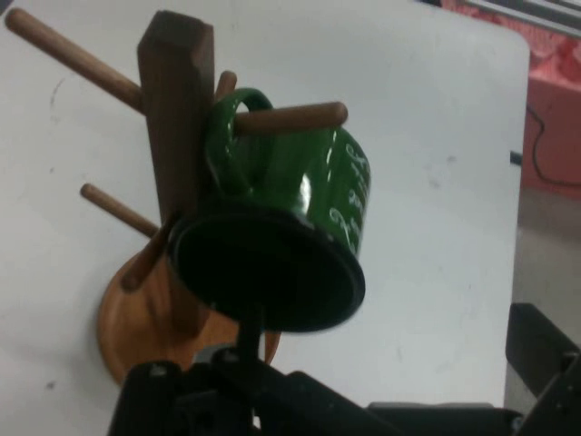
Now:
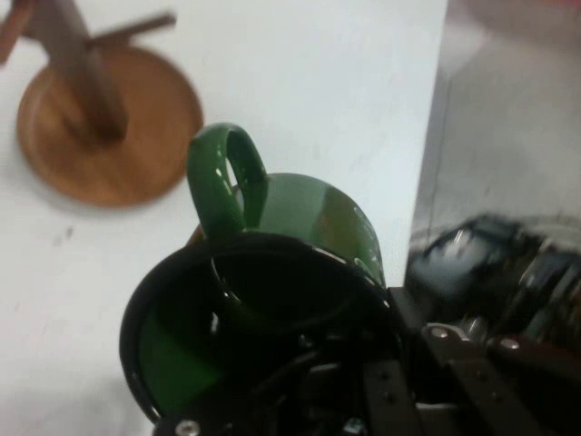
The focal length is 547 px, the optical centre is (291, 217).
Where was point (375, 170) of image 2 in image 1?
[462, 380]
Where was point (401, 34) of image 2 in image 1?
[478, 245]
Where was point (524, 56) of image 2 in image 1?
[555, 257]
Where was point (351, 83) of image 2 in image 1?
[433, 288]
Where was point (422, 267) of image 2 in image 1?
out of view
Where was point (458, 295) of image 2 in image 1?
out of view
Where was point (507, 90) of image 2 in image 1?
[541, 288]
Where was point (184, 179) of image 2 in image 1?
hidden
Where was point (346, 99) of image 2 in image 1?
[429, 303]
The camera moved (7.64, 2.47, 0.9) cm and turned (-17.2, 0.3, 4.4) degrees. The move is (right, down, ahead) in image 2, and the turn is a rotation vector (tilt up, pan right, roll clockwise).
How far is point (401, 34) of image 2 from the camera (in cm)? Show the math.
In image 1: (478, 245)
Lens distortion: small
Without the rotation = (478, 245) rotated by (17.2, -0.3, -4.4) degrees = (476, 63)
Shift in x = 476 − 401 = 75 px
Pixels from centre = 476 − 291 = 185 px
Depth = (focal length × move right − pixels from centre × move ahead) / shift = (547 × 7.64 − 185 × 0.9) / 75 = (4179.08 − 166.5) / 75 = 4012.58 / 75 = 53.5 cm
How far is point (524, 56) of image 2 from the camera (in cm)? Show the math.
In image 1: (555, 257)
Lens distortion: small
Without the rotation = (555, 257) rotated by (17.2, -0.3, -4.4) degrees = (555, 70)
Shift in x = 555 − 524 = 31 px
Pixels from centre = 555 − 291 = 264 px
Depth = (focal length × move right − pixels from centre × move ahead) / shift = (547 × 7.64 − 264 × 0.9) / 31 = (4179.08 − 237.6) / 31 = 3941.48 / 31 = 127.1 cm
